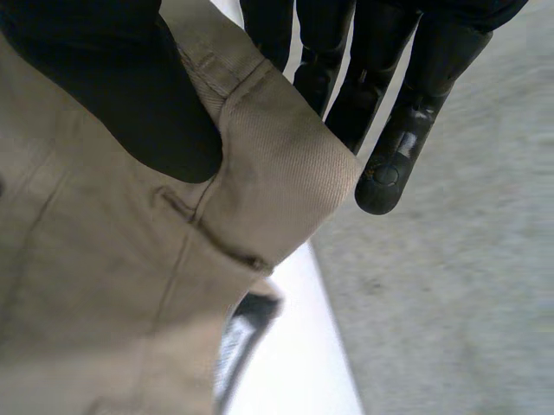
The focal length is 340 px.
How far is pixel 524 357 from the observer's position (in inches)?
15.91

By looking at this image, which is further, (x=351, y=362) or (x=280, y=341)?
(x=351, y=362)

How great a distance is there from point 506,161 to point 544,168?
0.043 m

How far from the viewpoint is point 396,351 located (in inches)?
18.35

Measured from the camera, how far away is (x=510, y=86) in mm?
480

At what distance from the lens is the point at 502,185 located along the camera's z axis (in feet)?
1.495

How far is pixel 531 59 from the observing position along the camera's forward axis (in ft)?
1.562

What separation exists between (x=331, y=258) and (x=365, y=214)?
0.087 metres

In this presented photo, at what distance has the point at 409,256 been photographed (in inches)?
19.17

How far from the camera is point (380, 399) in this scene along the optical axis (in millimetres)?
461

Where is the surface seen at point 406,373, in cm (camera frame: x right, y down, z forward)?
(17.8, 22.7, 45.5)

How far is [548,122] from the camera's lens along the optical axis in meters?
0.449

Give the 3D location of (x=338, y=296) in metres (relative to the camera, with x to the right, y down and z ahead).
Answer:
(0.098, 0.139, 0.516)

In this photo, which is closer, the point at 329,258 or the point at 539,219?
the point at 539,219

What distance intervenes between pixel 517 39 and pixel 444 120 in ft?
0.495

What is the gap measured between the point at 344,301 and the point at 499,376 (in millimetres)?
206

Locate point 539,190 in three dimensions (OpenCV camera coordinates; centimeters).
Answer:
(34.3, -1.8, 43.6)

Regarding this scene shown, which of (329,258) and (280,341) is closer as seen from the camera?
(280,341)

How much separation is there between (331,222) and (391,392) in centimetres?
25.2

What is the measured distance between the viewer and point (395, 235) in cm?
50.2

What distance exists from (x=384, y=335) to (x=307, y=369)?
0.446 ft
